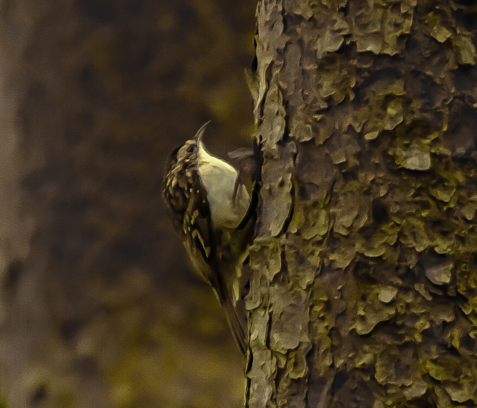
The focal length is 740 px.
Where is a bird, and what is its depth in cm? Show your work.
Pixel: (211, 220)
Endpoints: (190, 139), (244, 352)
Size in pixels = sqrt((244 - 190)^2 + (352 - 139)^2) = 220 px
Actual size ≈ 11.3 cm
Distance from the camera = focal length * actual size / size in pixels = 740 * 11.3 / 220 = 38.0 cm
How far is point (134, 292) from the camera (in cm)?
52.0
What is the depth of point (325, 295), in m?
0.286
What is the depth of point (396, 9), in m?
0.280
